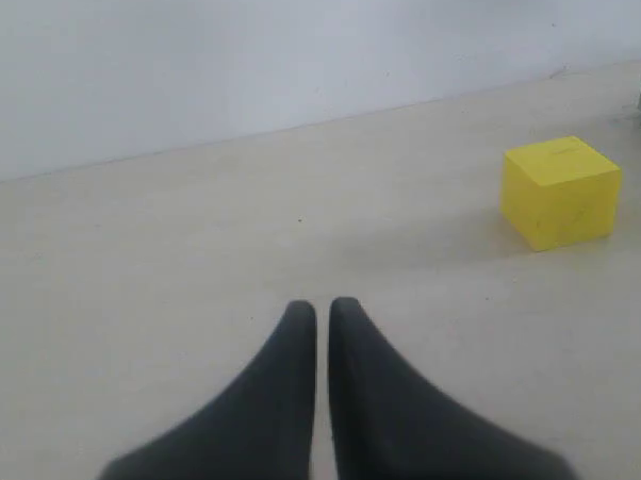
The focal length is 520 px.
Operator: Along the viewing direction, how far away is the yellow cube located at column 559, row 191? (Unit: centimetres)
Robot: Around 36.5 cm.
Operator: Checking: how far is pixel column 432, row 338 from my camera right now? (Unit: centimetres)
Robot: Roughly 34.0 cm.
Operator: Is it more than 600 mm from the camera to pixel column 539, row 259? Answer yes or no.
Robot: no
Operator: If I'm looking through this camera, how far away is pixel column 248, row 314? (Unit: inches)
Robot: Close to 15.1 in.
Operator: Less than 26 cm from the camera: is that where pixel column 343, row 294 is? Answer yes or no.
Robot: no
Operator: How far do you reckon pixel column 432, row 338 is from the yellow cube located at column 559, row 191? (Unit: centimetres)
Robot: roughly 13.7 cm
